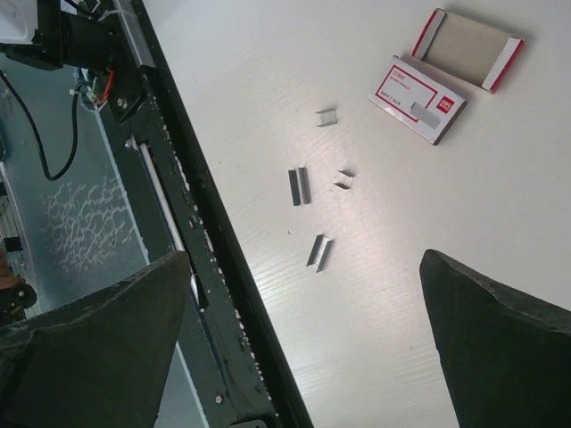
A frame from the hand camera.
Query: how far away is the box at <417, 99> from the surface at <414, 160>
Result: 4.7 cm
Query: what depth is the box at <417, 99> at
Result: 28.4 cm
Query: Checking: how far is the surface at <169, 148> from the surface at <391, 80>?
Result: 29.4 cm
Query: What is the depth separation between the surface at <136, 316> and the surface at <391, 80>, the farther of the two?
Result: 19.0 cm
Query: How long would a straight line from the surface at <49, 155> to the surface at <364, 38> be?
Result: 58.9 cm
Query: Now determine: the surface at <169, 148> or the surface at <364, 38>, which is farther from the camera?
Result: The surface at <169, 148>
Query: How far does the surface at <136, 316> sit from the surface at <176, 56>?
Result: 43.0 cm
